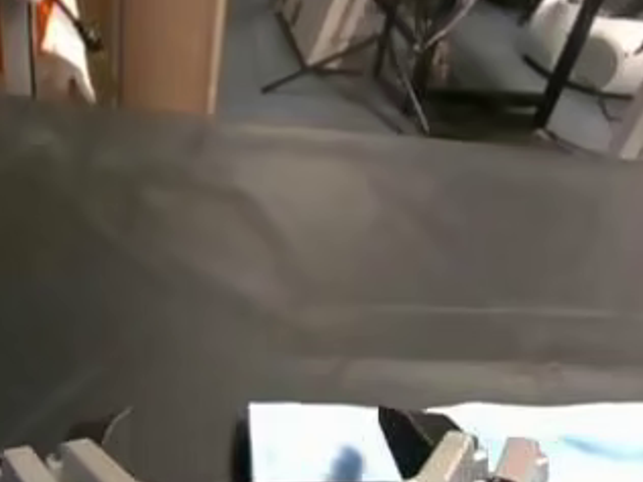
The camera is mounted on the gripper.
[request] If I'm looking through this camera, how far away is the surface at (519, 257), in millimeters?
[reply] 357 millimeters.
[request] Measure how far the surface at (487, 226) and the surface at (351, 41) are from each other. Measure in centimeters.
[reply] 216.6 centimeters.
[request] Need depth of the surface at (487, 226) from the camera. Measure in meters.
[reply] 0.373 meters.
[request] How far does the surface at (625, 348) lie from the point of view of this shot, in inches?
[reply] 12.4 inches.
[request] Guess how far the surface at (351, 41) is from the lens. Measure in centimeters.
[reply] 242.4 centimeters.
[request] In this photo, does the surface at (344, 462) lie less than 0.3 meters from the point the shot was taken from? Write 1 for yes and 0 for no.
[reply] 1
